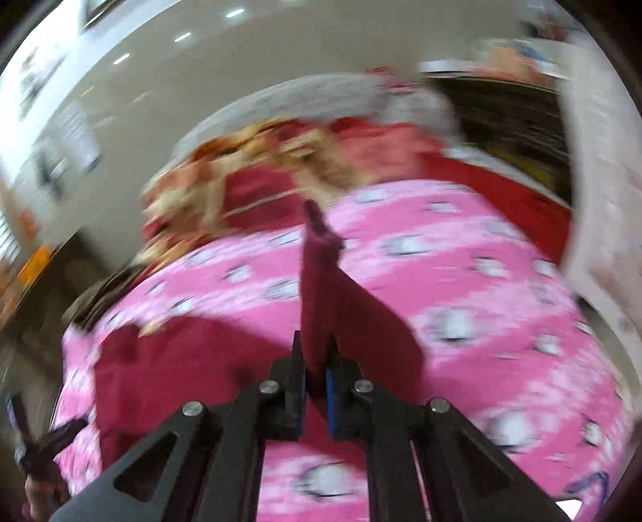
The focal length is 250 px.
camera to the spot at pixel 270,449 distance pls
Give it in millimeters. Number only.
219
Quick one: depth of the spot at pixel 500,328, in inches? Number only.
8.1
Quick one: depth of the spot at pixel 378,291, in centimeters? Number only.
29.5
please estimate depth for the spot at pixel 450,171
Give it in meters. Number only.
0.502
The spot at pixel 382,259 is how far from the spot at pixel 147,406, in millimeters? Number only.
411
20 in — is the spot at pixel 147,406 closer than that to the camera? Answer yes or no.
yes
